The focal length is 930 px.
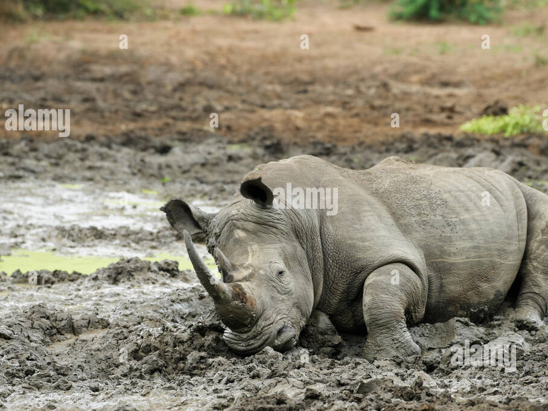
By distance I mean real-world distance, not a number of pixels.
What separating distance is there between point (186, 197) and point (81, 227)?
1.74 metres

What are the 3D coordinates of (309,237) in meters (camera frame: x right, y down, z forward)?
(0.22, 0.20, 5.87)

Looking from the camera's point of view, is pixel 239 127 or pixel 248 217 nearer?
pixel 248 217

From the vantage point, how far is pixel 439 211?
6213 mm

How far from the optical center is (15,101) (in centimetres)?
1530

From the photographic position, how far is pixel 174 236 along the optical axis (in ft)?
30.1

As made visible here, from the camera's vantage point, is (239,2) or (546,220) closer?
(546,220)

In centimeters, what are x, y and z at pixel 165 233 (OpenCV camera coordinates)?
(-108, 28, 926)

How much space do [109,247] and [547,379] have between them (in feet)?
16.2

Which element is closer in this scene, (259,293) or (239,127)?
(259,293)

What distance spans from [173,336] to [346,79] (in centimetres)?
1246

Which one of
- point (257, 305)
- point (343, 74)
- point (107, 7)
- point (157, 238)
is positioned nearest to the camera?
point (257, 305)

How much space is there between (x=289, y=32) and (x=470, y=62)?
14.9ft

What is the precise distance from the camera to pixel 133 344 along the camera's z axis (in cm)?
583

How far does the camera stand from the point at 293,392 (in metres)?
4.89

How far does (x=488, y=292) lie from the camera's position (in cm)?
629

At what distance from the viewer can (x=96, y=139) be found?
1339 centimetres

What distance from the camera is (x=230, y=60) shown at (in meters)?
18.5

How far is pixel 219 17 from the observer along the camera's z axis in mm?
22591

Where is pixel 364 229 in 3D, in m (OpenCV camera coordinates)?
(0.58, 0.15, 5.95)

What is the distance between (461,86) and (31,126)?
7703 millimetres

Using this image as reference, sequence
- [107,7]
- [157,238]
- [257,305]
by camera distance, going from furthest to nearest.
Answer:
[107,7]
[157,238]
[257,305]

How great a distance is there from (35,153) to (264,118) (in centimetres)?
406
